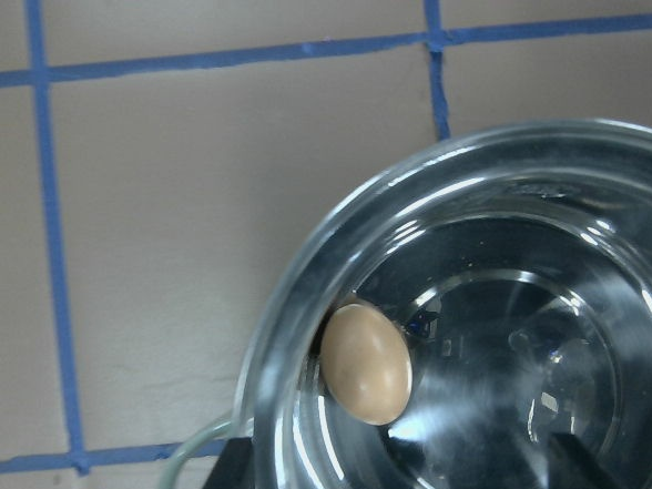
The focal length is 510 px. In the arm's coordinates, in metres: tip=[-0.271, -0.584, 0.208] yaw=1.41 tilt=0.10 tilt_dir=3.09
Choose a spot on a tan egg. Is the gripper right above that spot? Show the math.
Tan egg: at (366, 363)
Spot straight below the gripper: (385, 382)
Offset right in the picture ~ -0.010 m
Offset up in the picture ~ 0.010 m
Picture right, in the arm's axes = (cos(yaw), sin(yaw)) = (cos(1.41), sin(1.41)) = (0.160, 0.987)
Picture up, in the arm's axes = (-sin(yaw), cos(yaw)) = (-0.987, 0.160)
Move = offset right * picture right + offset up * picture up = -0.010 * (0.160, 0.987) + 0.010 * (-0.987, 0.160) = (-0.011, -0.008) m
Target = tip + move = (-0.271, -0.584) + (-0.011, -0.008) = (-0.282, -0.592) m
Length of the move = sqrt((-0.011)**2 + (-0.008)**2) = 0.014 m
Lined up (within 0.02 m)? 0.014 < 0.02, so yes
